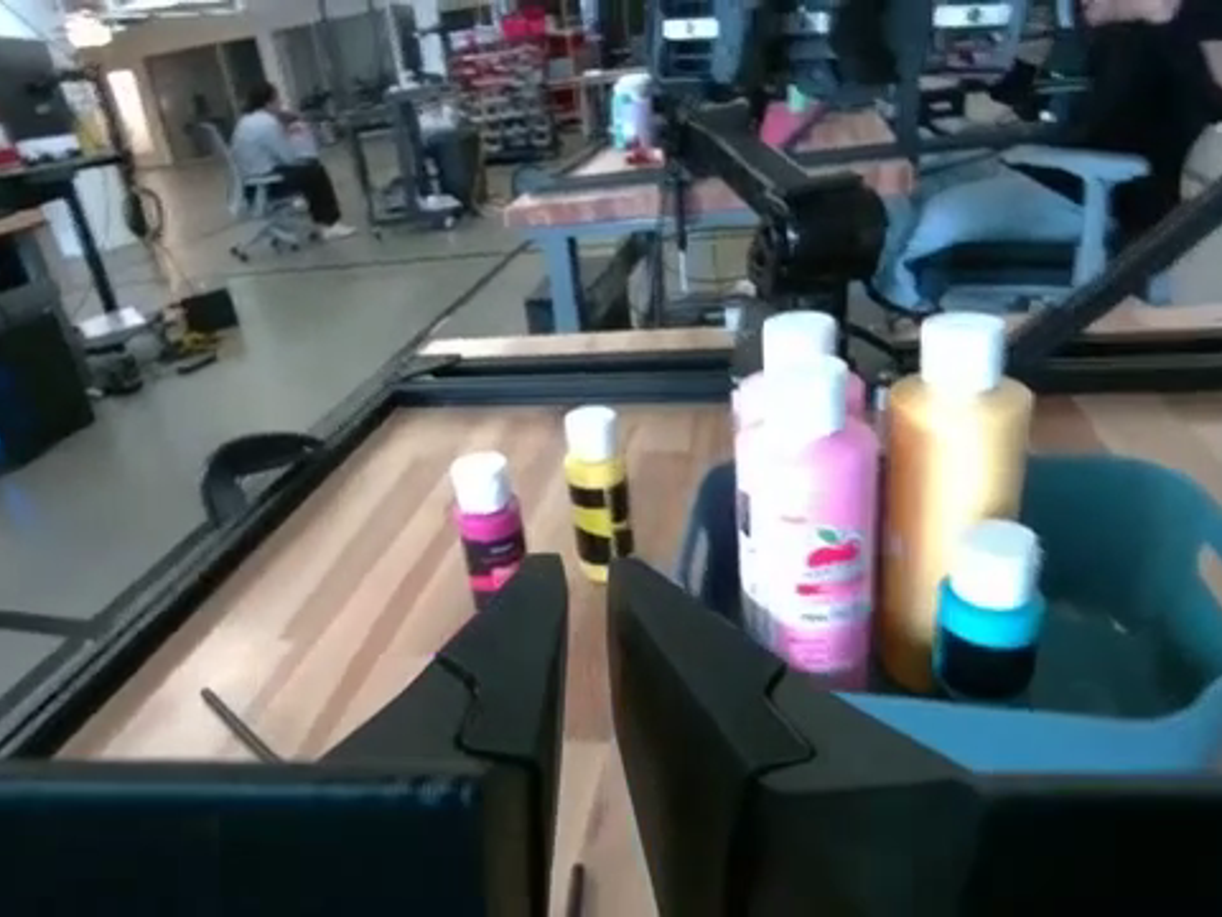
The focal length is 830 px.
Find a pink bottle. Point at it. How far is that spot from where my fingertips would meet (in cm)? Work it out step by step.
Where the fingertips would meet: at (585, 609), depth ≈ 11.0 cm
Pink bottle: at (813, 449), depth ≈ 28.5 cm
Ahead = object depth - fingertip depth = 28.5 - 11.0 = 17.5 cm
Right of the fingertips ≈ 9.5 cm
Down from the fingertips ≈ -2.4 cm
Straight-line distance = √(ahead² + right² + down²) = √(17.5² + 9.5² + (-2.4)²) = 20.1 cm
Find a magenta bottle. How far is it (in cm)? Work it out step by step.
Pixel: (479, 472)
Edge pixels: (458, 534), (521, 521)
Size in the image = √((521 - 458)² + (534 - 521)²) = 64 px
Actual size ≈ 3.2 cm
Distance = focal length · actual size / size in the image = 830 · 3.2 / 64 = 41.5 cm
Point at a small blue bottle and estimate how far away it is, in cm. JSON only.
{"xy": [994, 607], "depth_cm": 28.8}
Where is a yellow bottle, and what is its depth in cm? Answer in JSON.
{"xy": [958, 408], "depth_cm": 30.0}
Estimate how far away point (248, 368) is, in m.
3.770
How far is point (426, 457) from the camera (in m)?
0.665
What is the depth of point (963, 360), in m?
0.298
